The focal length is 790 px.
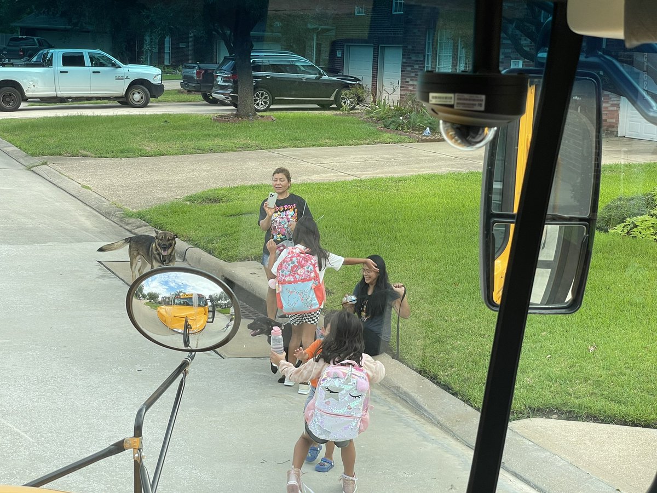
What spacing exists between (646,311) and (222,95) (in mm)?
4743

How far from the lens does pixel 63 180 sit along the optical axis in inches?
545

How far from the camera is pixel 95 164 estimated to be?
15344 millimetres

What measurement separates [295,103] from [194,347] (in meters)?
4.04

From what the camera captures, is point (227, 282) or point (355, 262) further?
point (227, 282)

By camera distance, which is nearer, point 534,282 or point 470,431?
point 534,282

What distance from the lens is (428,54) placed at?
252cm

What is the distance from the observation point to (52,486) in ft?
14.5

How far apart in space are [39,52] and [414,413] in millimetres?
4347

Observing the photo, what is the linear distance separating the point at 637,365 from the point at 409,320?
1977mm

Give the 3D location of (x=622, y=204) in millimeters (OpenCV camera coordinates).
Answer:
(1020, -145, 2721)

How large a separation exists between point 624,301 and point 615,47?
103 inches

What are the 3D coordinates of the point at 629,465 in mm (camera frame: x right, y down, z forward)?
(1442, 1048, 3764)

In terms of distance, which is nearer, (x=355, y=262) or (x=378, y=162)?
(x=355, y=262)

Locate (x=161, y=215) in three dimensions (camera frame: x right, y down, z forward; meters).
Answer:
(-2.35, -0.44, 11.05)

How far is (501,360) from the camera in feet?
6.86

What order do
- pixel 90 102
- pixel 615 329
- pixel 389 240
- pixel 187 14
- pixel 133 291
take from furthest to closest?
pixel 90 102, pixel 389 240, pixel 615 329, pixel 187 14, pixel 133 291

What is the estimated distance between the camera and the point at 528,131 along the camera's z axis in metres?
2.22

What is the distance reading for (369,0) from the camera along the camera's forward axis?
3152 millimetres

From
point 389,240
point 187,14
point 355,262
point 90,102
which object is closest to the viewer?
point 187,14

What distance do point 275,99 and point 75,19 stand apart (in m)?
2.58

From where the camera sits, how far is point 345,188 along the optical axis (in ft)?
30.7

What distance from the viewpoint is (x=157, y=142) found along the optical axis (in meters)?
15.6
